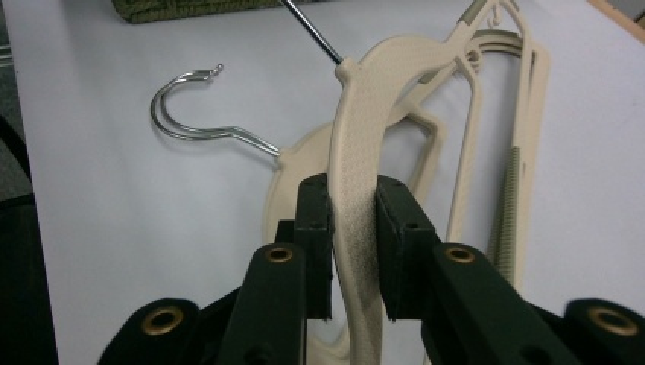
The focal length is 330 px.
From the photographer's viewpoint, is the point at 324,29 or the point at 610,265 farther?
the point at 324,29

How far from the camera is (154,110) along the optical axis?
0.583ft

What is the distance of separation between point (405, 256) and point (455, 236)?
11.1 centimetres

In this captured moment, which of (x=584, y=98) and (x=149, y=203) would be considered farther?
(x=584, y=98)

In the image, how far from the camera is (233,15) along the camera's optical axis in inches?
9.11

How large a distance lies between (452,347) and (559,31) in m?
0.35

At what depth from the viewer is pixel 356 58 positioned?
232mm

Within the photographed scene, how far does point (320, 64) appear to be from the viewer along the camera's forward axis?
0.726 ft

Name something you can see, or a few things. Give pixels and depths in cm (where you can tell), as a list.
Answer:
- woven basket [193,6]
- thin metal rod [312,29]: 23.6 cm

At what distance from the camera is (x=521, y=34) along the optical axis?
278mm

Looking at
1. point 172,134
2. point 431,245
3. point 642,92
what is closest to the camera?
point 431,245

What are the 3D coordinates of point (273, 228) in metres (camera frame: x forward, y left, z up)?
(0.153, 0.023, -0.022)

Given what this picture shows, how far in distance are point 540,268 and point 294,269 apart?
0.16 metres

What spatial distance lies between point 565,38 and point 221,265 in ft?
1.15

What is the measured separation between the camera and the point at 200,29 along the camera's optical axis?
218mm

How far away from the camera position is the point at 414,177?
0.19 m

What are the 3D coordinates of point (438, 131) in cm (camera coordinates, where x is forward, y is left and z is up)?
(20.3, -7.2, 3.1)

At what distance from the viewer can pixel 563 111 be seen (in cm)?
24.3
